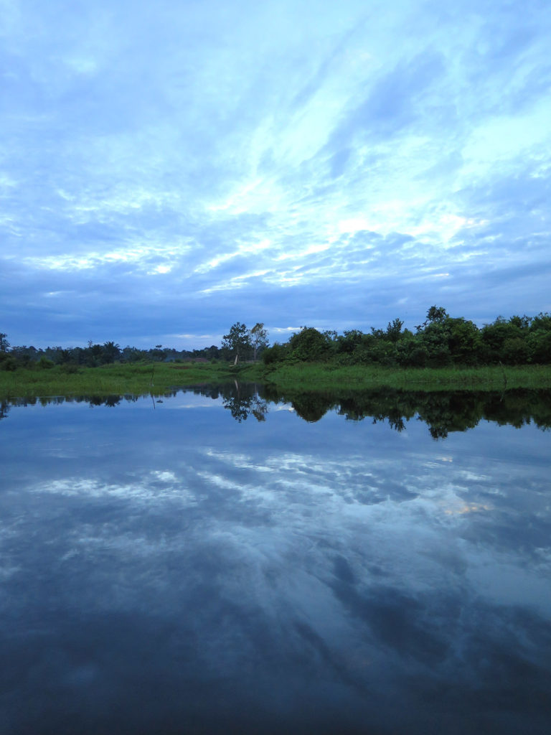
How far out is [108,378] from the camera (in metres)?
37.7

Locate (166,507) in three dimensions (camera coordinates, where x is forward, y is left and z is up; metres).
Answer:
(6.31, 1.52, -1.95)

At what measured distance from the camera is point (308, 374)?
43.6m

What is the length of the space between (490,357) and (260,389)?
20.6 meters

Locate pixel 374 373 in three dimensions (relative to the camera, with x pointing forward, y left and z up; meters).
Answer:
(38.34, -8.38, -0.52)

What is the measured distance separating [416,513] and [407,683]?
3.08 metres

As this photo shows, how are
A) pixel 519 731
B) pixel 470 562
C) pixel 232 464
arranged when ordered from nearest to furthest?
pixel 519 731
pixel 470 562
pixel 232 464

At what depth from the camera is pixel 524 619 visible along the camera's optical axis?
11.3ft

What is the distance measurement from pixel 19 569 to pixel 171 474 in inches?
147

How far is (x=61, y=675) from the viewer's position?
2.99 meters

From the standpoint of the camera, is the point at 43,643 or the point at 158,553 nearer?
the point at 43,643

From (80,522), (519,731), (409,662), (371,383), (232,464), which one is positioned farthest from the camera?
(371,383)

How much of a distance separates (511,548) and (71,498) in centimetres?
590

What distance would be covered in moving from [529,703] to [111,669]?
2606mm

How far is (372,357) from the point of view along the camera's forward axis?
42.8 meters

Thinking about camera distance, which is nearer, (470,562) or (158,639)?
(158,639)

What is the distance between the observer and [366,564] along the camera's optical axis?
4395 millimetres

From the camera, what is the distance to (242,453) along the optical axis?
9844mm

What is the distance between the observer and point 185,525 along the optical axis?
219 inches

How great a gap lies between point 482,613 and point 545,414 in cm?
1374

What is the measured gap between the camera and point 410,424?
531 inches

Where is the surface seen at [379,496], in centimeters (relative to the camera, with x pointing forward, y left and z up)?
(650, -149, -186)

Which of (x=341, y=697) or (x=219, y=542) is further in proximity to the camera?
(x=219, y=542)
